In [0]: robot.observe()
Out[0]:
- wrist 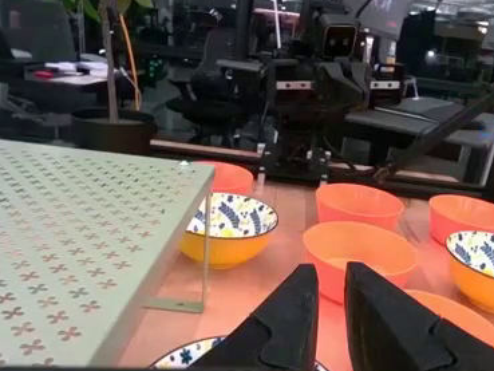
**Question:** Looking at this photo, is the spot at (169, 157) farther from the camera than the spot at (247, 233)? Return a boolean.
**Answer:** true

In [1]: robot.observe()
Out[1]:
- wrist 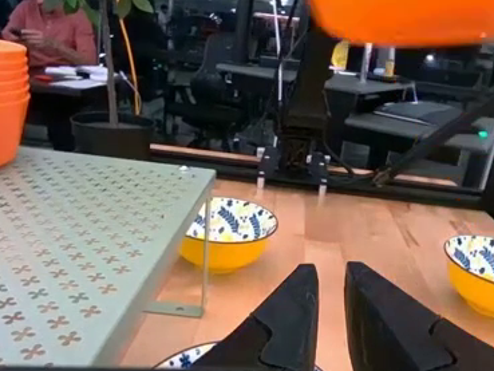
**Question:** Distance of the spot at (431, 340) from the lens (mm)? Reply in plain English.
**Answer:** I'd say 62 millimeters.

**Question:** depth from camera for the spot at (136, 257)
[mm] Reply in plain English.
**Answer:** 208 millimeters, roughly.

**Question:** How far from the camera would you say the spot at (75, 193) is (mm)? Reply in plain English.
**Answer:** About 283 millimeters.

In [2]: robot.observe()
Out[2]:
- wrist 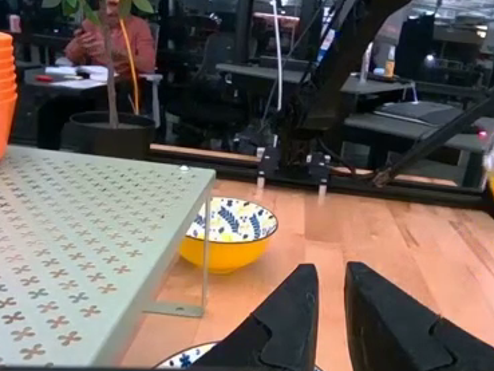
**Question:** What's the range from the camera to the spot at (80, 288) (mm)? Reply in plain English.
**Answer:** The spot at (80, 288) sits about 182 millimeters away.

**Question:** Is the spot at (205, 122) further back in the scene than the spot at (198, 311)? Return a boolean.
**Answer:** true

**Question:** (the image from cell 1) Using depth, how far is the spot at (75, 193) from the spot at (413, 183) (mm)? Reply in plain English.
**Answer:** About 656 millimeters.

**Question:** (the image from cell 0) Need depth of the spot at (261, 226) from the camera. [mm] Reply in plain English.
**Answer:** It's about 469 millimeters away.

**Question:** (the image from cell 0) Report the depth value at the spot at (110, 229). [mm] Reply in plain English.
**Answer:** The depth is 230 millimeters.

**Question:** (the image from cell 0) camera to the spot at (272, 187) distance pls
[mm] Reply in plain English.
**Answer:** Looks like 736 millimeters.

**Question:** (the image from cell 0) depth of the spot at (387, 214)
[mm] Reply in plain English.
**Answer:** Maybe 574 millimeters.

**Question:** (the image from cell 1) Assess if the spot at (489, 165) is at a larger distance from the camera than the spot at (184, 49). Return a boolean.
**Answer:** false

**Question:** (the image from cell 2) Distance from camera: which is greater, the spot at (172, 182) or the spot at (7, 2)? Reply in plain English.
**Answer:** It's the spot at (7, 2).

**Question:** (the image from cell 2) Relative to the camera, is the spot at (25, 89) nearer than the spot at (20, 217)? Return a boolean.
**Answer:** false

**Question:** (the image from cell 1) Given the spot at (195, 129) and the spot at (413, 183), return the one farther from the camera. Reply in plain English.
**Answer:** The spot at (195, 129), I'd say.

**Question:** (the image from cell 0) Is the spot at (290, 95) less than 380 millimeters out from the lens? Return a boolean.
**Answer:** false

